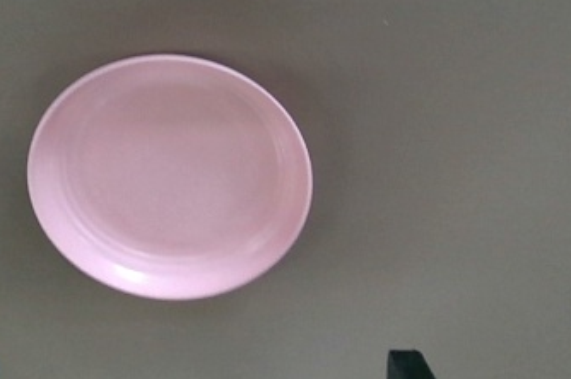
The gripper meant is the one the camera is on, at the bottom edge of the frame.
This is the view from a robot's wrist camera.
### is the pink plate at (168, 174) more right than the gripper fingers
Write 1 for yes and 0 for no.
0

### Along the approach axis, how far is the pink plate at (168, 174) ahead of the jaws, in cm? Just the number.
32.2

